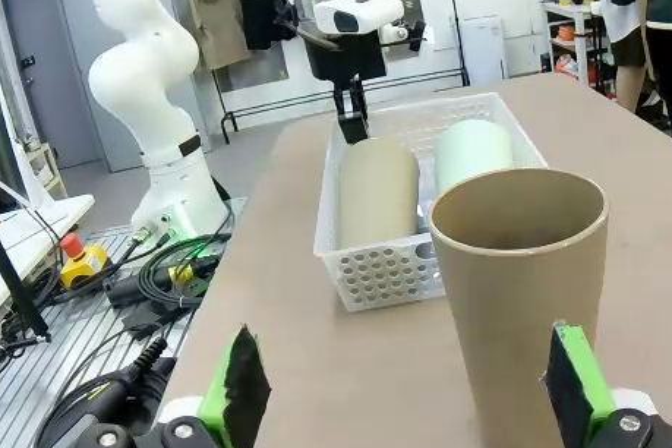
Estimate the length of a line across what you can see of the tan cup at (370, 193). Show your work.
True size ≈ 7.1 cm
Edges: (338, 193), (417, 193)
Size in the image = 417 - 338 = 79 px
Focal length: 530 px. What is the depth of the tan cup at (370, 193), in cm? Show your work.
Distance = focal length * true size / size in the image = 530 * 7.1 / 79 = 47.6 cm
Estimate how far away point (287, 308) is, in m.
0.478
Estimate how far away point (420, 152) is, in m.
0.689
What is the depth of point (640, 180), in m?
0.569
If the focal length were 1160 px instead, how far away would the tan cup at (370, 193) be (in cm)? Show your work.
Distance = focal length * true size / size in the image = 1160 * 7.1 / 79 = 104.3 cm
